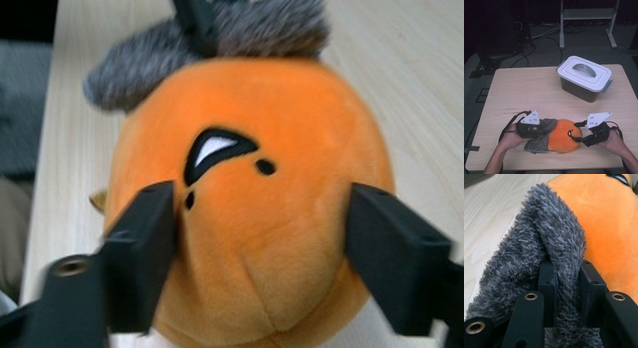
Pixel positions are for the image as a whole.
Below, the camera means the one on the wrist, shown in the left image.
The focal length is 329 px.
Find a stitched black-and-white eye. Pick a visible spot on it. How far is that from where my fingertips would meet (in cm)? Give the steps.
Where the fingertips would meet: pixel (254, 200), depth: about 11.2 cm
Stitched black-and-white eye: pixel (217, 151), depth: about 9.8 cm
Forward = object depth - fingertip depth = 9.8 - 11.2 = -1.4 cm
Right of the fingertips: about -1.2 cm
Down from the fingertips: about -1.5 cm
Distance = sqrt(forward^2 + right^2 + down^2) = sqrt((-1.4)^2 + (-1.2)^2 + (-1.5)^2) = 2.4 cm
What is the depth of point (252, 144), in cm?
9.9
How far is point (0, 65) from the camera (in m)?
1.358
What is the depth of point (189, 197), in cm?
9.4
